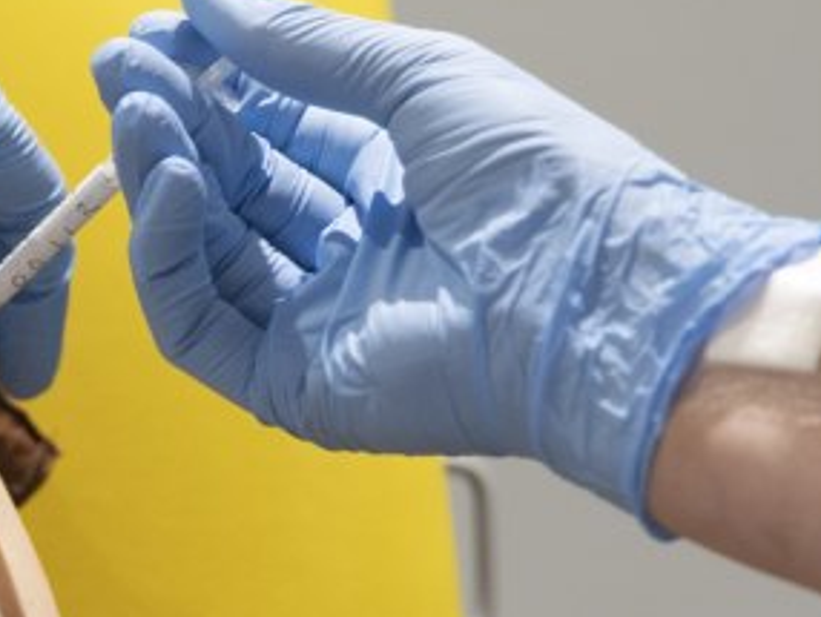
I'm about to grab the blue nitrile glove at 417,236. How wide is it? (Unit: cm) 10.5
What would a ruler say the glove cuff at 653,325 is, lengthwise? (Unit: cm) 7.4
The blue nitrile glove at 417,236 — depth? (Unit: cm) 85.3
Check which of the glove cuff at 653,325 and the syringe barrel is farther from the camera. syringe barrel
